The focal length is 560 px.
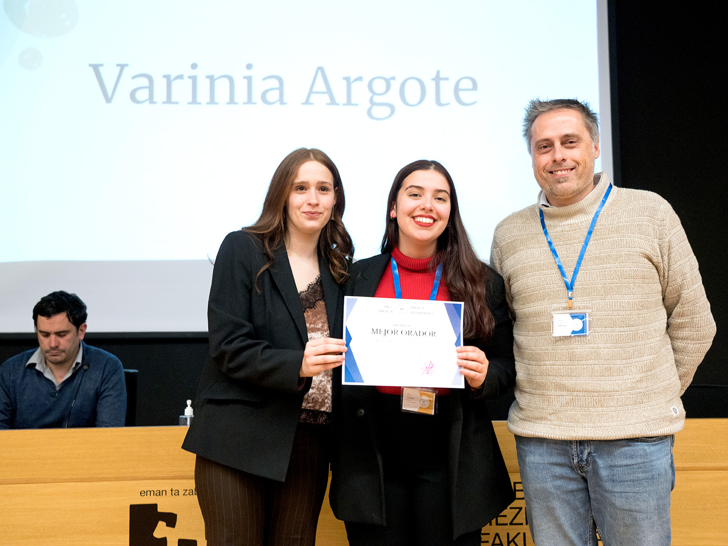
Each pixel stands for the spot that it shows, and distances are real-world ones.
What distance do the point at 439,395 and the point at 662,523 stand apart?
625 mm

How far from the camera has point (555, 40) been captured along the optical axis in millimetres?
3337

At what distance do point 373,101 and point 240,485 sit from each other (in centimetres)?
249

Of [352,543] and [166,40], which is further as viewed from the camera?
[166,40]

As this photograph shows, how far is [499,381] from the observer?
4.79 feet

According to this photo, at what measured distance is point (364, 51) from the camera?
10.7 ft

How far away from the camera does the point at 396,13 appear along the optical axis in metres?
3.29

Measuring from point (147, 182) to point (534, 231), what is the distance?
2.44 metres

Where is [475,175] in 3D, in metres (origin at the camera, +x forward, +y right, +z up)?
(3.30, 0.66, 0.58)

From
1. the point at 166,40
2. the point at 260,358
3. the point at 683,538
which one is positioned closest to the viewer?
the point at 260,358

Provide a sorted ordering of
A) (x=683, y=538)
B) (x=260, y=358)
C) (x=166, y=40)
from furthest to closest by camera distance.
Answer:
(x=166, y=40) > (x=683, y=538) > (x=260, y=358)

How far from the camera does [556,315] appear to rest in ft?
4.73

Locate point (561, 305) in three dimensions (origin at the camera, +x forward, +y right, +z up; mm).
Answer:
(1456, 524, -86)

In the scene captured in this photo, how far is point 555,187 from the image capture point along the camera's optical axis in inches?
59.8

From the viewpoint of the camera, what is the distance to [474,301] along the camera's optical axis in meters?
1.48

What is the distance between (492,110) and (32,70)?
8.83ft

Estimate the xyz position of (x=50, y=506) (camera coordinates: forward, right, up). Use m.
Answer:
(1.96, -1.08, -0.81)

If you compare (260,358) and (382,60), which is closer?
(260,358)

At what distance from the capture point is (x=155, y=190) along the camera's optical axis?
324 cm

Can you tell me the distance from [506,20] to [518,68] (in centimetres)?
30

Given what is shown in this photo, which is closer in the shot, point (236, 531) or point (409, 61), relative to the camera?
point (236, 531)

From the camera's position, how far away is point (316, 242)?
1.62 metres

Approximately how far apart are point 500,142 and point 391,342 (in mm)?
2275
